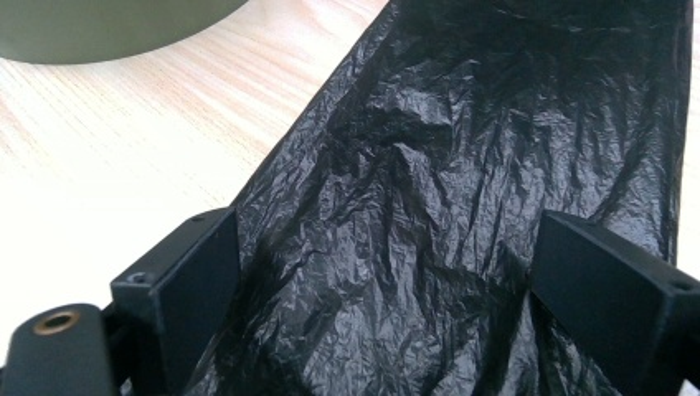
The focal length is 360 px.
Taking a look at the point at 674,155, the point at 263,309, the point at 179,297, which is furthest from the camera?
the point at 674,155

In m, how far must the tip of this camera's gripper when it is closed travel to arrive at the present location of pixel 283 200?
0.03

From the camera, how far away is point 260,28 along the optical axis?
16.0 centimetres

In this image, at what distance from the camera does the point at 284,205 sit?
11.5 centimetres

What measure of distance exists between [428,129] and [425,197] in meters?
0.03

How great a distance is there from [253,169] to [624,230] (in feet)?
0.39

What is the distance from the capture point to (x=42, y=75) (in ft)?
0.49

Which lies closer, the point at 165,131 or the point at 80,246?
the point at 80,246

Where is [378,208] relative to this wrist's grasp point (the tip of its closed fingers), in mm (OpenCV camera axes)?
(0, -3, 1)

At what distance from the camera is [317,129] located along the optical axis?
12.9 cm

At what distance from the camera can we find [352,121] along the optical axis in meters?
0.13

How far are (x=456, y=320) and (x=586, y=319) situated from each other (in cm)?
3.4

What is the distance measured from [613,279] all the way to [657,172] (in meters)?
0.07

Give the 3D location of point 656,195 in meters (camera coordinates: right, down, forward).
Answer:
(0.095, -0.001, 0.110)

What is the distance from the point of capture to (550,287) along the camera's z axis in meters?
0.08

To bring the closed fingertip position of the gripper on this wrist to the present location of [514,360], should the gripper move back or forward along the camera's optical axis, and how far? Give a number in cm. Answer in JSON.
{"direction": "back", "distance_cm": 1.9}

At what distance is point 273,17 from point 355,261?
0.12 metres

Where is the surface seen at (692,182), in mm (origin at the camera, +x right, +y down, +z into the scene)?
(109, -5, 114)

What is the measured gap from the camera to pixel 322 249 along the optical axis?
0.351 feet

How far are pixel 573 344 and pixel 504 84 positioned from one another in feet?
0.32

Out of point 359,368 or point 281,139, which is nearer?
point 359,368

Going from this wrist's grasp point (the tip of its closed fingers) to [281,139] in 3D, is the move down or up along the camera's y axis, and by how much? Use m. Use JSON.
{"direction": "up", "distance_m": 0.027}

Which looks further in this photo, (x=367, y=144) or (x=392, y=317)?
(x=367, y=144)

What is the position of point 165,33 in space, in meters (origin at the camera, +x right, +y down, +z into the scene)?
(-0.078, -0.069, 0.151)

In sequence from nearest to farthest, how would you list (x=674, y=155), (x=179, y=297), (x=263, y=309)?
(x=179, y=297), (x=263, y=309), (x=674, y=155)

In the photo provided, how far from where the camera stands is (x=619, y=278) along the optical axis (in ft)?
0.21

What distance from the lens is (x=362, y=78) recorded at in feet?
0.46
